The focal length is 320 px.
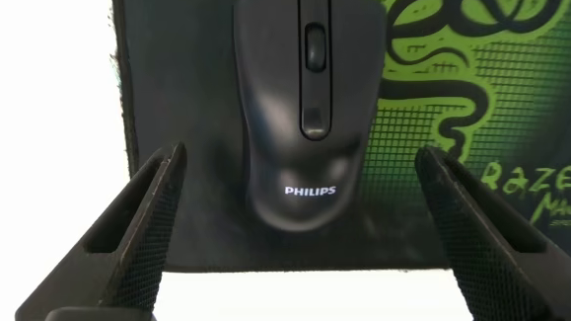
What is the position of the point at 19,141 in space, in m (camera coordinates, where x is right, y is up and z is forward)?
(-0.121, 0.009, 0.140)

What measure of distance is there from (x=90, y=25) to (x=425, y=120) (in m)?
0.16

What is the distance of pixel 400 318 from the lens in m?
0.20

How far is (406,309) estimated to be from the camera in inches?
7.94

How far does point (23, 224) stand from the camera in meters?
0.15

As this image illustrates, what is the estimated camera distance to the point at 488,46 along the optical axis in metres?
0.15

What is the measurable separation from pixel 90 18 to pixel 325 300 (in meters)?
0.19

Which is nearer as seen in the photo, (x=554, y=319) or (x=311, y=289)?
(x=554, y=319)

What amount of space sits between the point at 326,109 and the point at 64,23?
0.11 meters

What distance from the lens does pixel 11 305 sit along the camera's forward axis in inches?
6.58

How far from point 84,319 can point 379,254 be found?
15.7 centimetres

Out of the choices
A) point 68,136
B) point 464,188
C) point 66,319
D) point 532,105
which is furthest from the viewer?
point 532,105

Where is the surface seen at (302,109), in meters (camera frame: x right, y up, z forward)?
(0.006, 0.017, 0.109)

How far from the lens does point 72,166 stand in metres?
0.15

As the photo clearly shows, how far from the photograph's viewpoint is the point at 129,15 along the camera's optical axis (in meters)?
0.13

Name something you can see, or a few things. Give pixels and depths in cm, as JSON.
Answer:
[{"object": "mouse", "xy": [307, 102], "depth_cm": 10.9}]

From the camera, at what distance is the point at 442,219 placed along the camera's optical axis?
4.27 inches

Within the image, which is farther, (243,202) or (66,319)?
(243,202)
